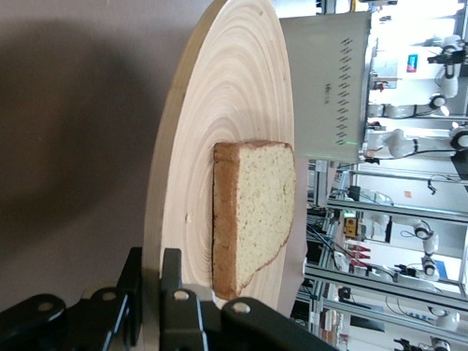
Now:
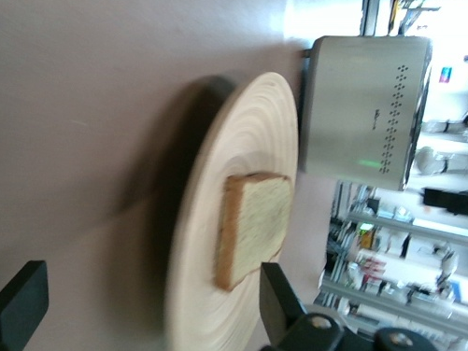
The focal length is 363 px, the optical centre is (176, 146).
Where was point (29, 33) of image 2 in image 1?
out of view
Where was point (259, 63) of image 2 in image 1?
hidden
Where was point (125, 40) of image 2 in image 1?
[41, 8]
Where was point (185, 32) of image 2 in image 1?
[112, 5]
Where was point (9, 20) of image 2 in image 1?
out of view
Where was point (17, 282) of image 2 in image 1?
on the gripper
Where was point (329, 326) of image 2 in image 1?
on the gripper
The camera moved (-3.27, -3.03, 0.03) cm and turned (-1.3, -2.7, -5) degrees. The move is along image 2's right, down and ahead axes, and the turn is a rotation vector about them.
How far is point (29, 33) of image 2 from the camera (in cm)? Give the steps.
Same point in image 1: out of view, so can't triangulate
Depth ~ 16.2 cm
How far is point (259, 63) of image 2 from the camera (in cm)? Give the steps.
Same point in image 1: hidden, so can't triangulate
Depth ~ 41.4 cm
